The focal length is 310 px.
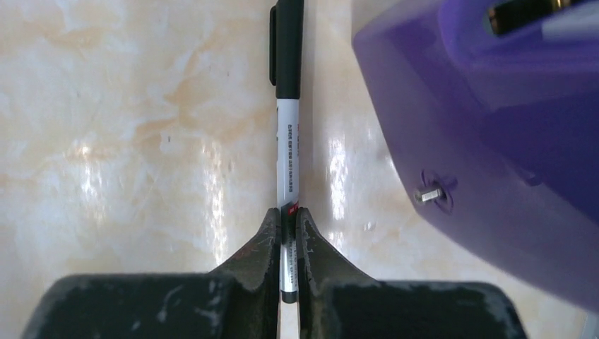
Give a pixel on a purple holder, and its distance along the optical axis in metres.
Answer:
(487, 120), 0.077 metres

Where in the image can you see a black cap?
(288, 56)

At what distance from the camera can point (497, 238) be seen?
96mm

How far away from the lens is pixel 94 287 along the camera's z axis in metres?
0.03

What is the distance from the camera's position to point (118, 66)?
0.448 feet

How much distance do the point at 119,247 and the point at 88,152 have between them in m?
0.05

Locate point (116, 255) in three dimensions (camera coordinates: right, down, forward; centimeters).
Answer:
(-9.6, 4.4, 15.9)

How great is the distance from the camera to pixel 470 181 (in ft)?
0.31

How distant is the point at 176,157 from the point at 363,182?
9.3 centimetres

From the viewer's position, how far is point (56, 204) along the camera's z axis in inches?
5.96

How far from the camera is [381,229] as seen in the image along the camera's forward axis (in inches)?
6.32

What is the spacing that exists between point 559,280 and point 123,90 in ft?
0.57

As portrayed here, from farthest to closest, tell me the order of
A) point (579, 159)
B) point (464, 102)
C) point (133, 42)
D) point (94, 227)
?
point (94, 227) > point (133, 42) > point (464, 102) > point (579, 159)

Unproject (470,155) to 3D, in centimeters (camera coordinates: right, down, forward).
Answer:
(5.1, -0.5, 9.0)

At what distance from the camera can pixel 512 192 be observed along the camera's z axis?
8.0 cm

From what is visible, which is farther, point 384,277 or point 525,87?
point 384,277

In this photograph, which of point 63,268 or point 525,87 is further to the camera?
point 63,268

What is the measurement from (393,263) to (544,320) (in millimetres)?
101

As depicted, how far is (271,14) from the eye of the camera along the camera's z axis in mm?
131
